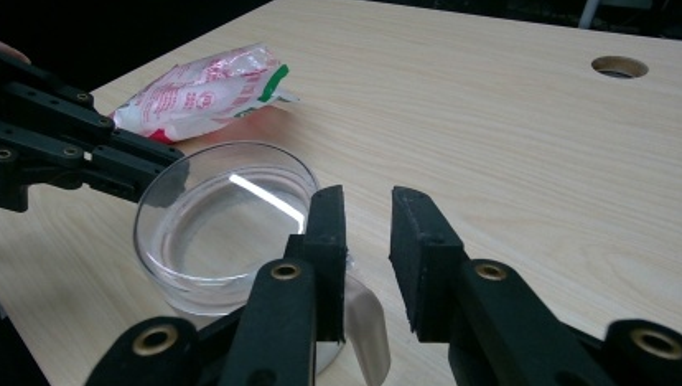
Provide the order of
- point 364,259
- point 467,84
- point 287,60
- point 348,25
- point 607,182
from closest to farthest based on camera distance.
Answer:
point 364,259, point 607,182, point 467,84, point 287,60, point 348,25

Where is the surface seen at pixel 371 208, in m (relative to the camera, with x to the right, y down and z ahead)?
(0.023, 0.012, 0.276)

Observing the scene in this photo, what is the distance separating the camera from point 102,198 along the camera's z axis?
1.053 feet

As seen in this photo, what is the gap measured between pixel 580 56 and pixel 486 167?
226 mm

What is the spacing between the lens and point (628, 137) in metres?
0.302

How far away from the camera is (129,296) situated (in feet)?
0.805

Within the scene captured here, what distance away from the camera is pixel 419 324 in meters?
0.081

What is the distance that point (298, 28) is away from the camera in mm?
541

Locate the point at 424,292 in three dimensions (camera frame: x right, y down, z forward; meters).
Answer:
(0.018, 0.022, 0.078)

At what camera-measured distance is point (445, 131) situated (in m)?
0.333

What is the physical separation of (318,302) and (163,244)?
0.354ft

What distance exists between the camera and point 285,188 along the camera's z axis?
0.173 meters

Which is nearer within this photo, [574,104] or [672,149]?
[672,149]

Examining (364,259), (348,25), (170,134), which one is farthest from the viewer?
(348,25)

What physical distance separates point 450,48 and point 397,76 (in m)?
0.093

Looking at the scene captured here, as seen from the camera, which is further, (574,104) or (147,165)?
(574,104)

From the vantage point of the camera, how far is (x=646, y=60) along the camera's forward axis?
381 mm

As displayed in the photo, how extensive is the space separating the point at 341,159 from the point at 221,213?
0.535 ft

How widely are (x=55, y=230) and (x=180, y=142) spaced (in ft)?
0.432

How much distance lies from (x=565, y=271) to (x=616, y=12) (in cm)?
162.3

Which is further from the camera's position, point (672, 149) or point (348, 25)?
point (348, 25)

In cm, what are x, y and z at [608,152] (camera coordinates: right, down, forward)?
(21.8, -3.3, 29.2)

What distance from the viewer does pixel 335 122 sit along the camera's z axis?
36.0cm
